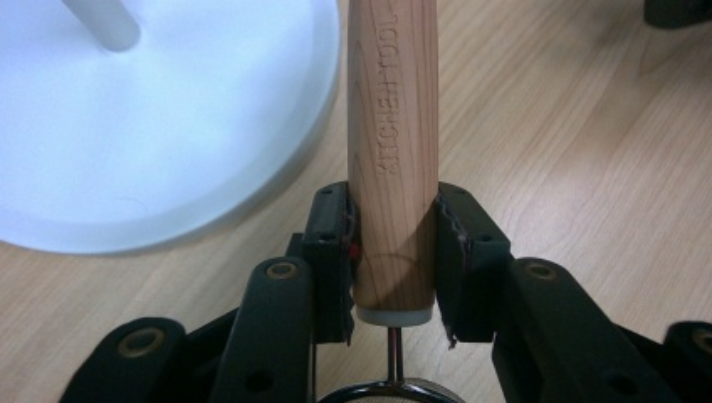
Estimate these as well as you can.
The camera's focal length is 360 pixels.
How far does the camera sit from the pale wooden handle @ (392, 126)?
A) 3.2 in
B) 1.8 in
A)

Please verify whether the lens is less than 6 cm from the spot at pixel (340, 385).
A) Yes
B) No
B)

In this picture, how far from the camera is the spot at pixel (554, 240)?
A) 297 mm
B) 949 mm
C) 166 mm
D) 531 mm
C)

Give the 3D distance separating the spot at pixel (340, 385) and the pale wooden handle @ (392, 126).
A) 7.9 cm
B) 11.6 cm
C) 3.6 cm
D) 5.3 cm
B)

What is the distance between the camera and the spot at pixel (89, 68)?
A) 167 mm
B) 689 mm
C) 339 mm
A)

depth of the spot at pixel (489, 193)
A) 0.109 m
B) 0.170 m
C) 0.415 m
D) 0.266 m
B)

